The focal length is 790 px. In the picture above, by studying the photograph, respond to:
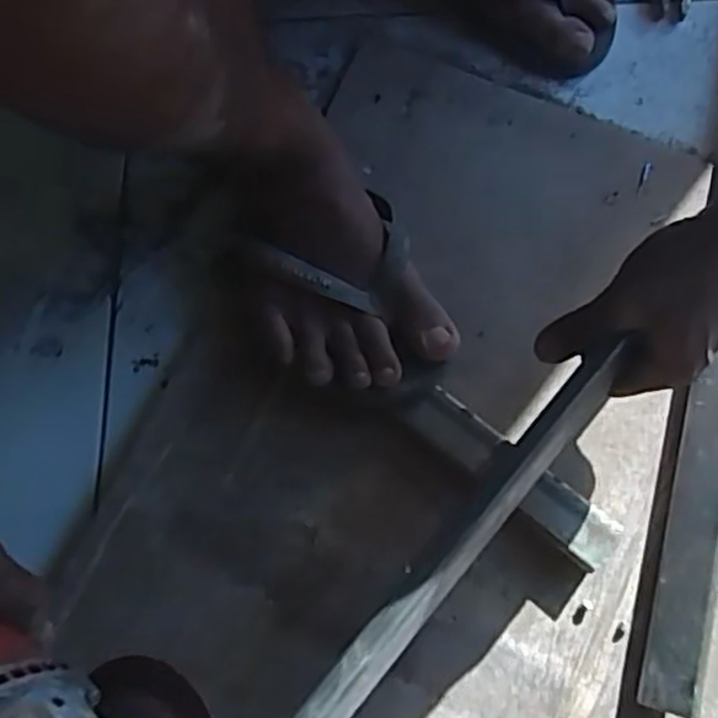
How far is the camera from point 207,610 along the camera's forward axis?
512mm

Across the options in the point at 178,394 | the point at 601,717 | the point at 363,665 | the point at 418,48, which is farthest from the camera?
the point at 418,48

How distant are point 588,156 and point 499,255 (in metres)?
0.106

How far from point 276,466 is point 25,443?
0.580 ft

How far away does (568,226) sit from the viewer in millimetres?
562

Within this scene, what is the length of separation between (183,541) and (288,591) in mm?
74

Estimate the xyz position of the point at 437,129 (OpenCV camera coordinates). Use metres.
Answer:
(0.060, -0.176, 0.592)

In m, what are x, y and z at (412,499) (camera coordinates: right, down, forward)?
(0.035, 0.090, 0.518)

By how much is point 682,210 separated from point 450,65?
21.2 centimetres

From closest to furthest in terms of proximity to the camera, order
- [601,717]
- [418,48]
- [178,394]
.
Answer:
[601,717] < [178,394] < [418,48]

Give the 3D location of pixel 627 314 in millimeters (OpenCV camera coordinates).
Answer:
(142, -24, 409)

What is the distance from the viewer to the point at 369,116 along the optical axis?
1.977 ft

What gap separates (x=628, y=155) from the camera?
57.6cm

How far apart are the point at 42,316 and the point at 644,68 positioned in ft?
1.628

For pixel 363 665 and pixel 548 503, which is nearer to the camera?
pixel 363 665

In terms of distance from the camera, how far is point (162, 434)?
54.2 cm

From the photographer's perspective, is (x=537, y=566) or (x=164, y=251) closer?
(x=537, y=566)

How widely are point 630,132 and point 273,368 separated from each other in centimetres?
32.4

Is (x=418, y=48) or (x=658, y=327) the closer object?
(x=658, y=327)

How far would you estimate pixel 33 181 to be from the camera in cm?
62.8

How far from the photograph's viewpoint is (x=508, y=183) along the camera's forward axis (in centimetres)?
57.5

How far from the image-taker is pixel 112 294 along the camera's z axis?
593mm

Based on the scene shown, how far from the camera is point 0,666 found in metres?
0.355
